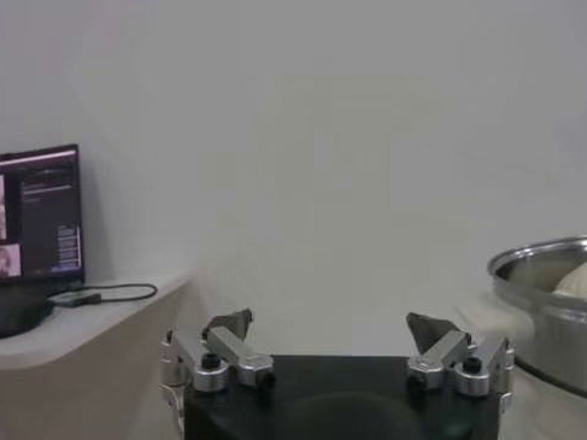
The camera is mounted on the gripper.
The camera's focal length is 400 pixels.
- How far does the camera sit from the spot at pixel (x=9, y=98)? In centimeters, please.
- 77.5 centimeters.
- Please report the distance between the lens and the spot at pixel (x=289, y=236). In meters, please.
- 0.696 meters.
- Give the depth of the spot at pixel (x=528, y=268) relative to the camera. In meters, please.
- 0.440 meters.
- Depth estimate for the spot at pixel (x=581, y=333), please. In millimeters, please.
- 272 millimeters.
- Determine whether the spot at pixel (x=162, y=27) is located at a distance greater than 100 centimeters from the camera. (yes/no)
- No.
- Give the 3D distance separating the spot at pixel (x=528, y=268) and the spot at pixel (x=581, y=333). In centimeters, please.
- 18.1 centimeters.
